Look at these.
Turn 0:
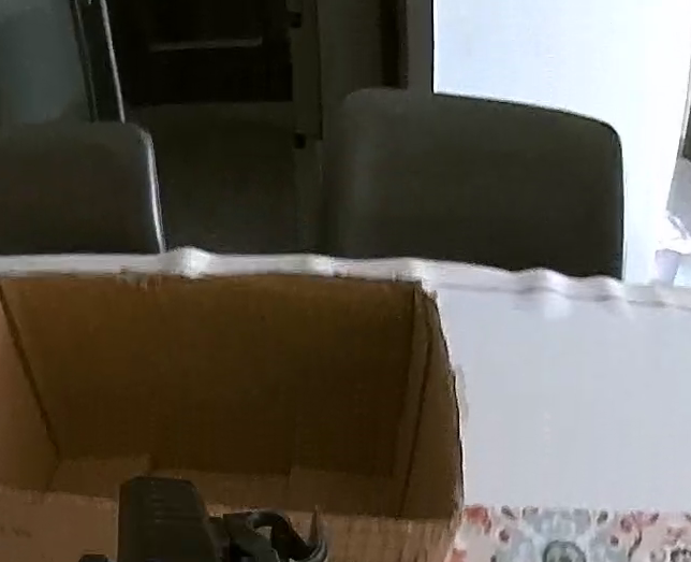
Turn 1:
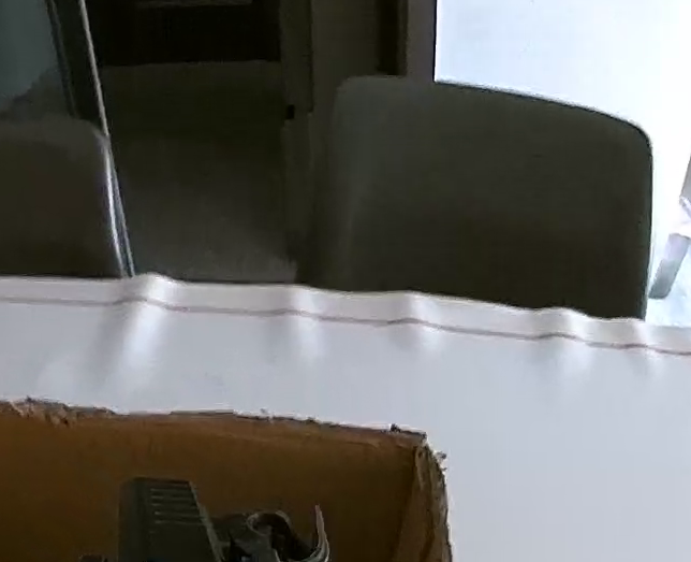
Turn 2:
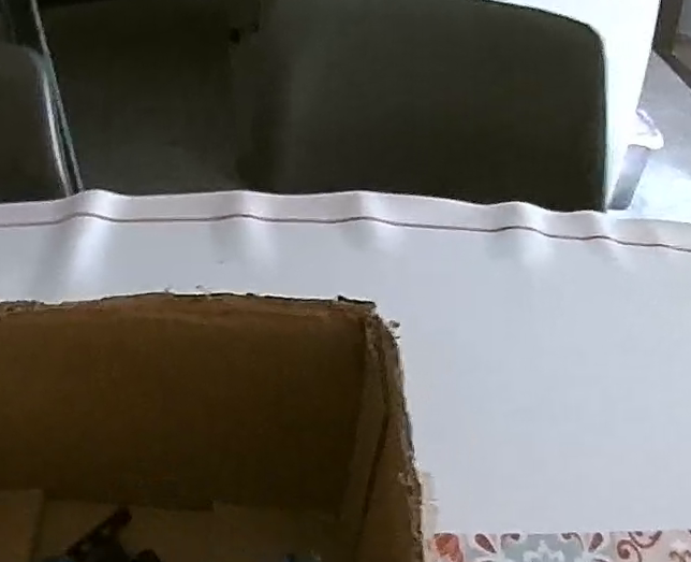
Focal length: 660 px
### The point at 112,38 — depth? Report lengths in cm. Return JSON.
{"answer_cm": 264.3}

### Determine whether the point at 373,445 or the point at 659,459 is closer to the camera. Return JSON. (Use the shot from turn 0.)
{"answer": "point at 373,445"}

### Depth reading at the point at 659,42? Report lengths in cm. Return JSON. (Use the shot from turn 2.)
{"answer_cm": 312.3}

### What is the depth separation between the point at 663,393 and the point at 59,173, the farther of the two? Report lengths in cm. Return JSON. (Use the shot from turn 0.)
{"answer_cm": 17.7}

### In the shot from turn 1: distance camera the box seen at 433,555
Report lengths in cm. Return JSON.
{"answer_cm": 20.2}

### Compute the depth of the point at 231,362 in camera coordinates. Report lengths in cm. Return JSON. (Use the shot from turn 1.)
{"answer_cm": 47.8}

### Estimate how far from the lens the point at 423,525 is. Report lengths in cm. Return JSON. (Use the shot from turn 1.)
{"answer_cm": 21.7}

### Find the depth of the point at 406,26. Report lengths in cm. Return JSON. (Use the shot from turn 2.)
{"answer_cm": 64.6}

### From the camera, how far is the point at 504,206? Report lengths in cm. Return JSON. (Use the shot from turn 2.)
{"answer_cm": 53.9}

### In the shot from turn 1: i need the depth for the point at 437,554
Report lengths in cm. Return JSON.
{"answer_cm": 19.9}

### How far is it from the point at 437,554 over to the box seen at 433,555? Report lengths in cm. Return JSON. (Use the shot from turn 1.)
{"answer_cm": 0.3}

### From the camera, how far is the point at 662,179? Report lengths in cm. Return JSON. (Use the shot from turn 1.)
{"answer_cm": 138.0}

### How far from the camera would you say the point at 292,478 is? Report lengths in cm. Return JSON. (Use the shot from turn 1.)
{"answer_cm": 24.1}

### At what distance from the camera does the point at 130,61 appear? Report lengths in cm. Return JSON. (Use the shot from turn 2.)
{"answer_cm": 244.8}

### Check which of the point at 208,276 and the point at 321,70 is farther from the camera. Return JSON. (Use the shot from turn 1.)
{"answer": "point at 208,276"}

